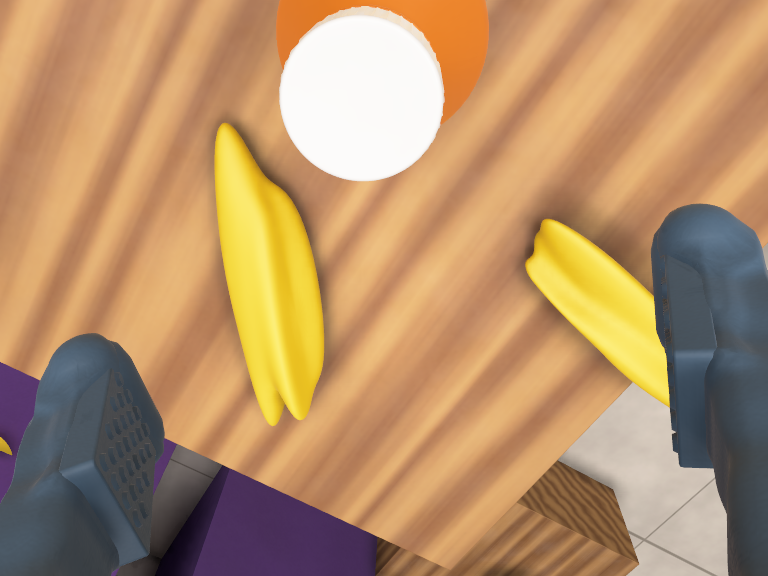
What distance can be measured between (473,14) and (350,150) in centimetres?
8.7

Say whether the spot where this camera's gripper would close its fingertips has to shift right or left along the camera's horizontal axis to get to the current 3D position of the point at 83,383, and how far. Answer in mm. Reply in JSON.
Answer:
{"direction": "left", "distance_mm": 55}

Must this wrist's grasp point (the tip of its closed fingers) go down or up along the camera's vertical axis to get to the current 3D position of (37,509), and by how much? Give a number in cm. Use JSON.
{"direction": "down", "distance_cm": 2.3}

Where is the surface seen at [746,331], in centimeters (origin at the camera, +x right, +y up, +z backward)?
(5.1, -0.6, -9.5)

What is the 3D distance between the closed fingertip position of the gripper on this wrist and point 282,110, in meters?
0.050

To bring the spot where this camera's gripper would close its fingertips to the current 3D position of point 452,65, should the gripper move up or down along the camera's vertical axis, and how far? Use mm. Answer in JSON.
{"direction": "up", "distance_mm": 72}

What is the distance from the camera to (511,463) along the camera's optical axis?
0.518 meters

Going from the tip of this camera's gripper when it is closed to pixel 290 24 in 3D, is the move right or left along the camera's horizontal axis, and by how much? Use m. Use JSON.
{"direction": "left", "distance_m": 0.028}

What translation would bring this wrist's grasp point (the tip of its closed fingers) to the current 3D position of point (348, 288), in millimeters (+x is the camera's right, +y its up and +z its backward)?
(-24, 8, -318)

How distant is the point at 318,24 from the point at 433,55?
2.5 cm

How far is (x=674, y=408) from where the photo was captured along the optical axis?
9.8cm

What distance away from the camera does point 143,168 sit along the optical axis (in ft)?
1.381

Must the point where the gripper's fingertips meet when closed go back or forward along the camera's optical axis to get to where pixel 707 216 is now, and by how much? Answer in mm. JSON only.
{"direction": "back", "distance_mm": 23}

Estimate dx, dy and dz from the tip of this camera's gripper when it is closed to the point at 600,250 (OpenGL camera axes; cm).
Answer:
(12.6, 3.1, -26.3)

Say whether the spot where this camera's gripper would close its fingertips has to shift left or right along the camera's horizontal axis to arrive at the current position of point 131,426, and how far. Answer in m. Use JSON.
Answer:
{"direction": "left", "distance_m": 0.048}

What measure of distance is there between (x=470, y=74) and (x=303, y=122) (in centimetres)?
8.9

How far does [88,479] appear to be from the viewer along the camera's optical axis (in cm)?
10.4

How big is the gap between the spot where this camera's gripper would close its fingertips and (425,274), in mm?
313

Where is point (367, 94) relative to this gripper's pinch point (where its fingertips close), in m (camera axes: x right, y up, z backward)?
(-0.004, 0.048, -0.002)

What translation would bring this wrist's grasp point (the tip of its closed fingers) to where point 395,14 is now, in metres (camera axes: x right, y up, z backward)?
(0.002, 0.067, -0.009)
